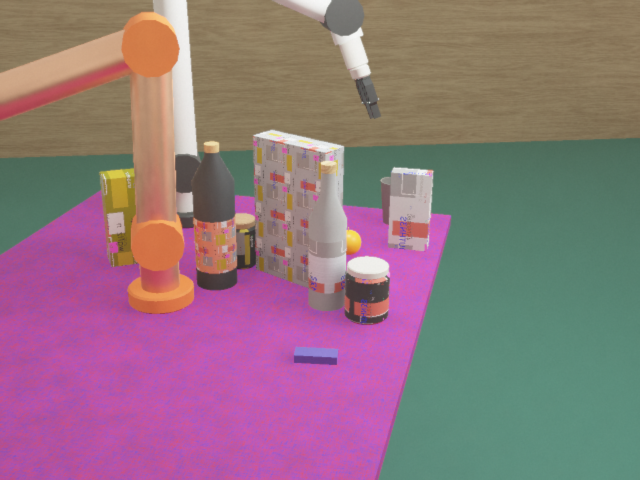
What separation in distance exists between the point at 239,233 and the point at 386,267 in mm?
383

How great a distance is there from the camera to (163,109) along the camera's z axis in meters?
1.522

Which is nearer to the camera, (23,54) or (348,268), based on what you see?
(348,268)

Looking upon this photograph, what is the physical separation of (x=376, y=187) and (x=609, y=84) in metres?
2.001

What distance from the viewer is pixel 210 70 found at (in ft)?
16.766

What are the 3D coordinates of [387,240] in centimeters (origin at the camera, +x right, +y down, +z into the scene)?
(16.6, 0.1, 201.5)

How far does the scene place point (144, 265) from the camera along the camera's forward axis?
5.268 ft

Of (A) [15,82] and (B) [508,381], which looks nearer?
(A) [15,82]

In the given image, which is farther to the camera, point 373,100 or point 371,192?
point 371,192

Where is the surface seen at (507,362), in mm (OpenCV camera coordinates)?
(661, 432, 2886)

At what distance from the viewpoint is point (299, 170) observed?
1675 mm

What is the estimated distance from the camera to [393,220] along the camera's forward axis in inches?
76.49

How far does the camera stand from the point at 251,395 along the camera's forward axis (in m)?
1.375

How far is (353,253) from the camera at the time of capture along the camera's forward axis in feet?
6.282

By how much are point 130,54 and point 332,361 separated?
0.654 m

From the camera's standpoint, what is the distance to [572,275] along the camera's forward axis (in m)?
3.571

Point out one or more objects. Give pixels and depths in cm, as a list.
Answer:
- block (316, 355): 146.8 cm

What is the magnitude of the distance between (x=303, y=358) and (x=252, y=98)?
3929 mm
